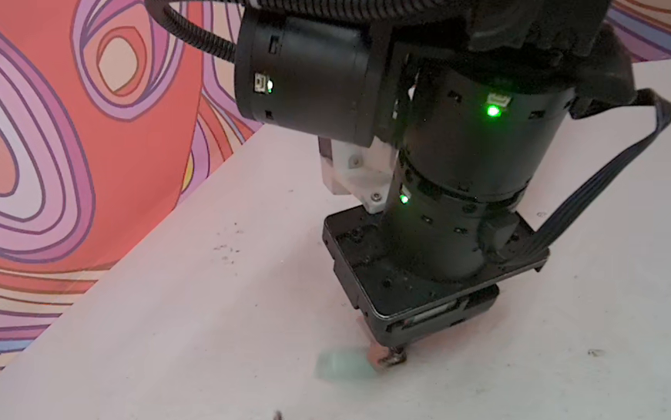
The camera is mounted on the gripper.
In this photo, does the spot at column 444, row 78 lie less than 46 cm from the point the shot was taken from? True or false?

True

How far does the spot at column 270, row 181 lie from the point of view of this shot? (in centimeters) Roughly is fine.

64

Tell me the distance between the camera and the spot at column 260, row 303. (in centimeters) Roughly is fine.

45

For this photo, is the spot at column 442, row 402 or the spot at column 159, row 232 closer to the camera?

spot at column 442, row 402

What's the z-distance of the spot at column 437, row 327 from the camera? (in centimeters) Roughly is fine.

28

